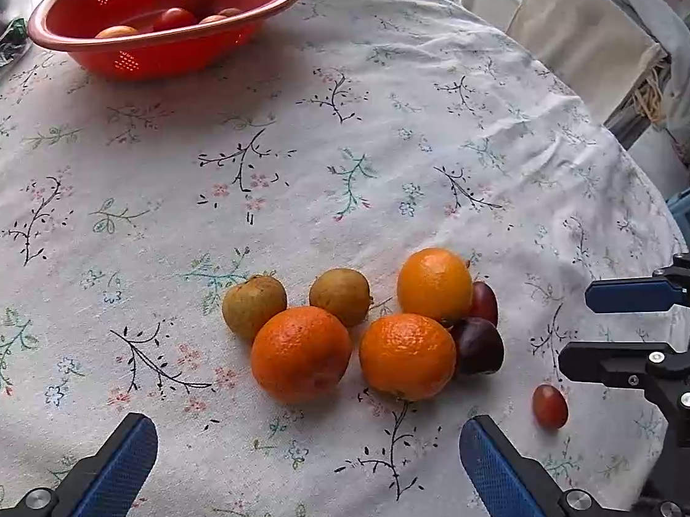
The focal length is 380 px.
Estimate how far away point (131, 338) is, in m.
0.156
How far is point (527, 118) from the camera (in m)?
0.270
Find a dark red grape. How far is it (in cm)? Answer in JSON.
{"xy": [478, 338], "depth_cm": 15.9}
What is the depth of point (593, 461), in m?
0.177
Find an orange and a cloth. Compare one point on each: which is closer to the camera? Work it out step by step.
Orange: at (300, 352), depth: about 13.3 cm
Cloth: at (64, 244), depth: about 16.3 cm
Compare the depths: 13.3 < 16.3
Closer: orange
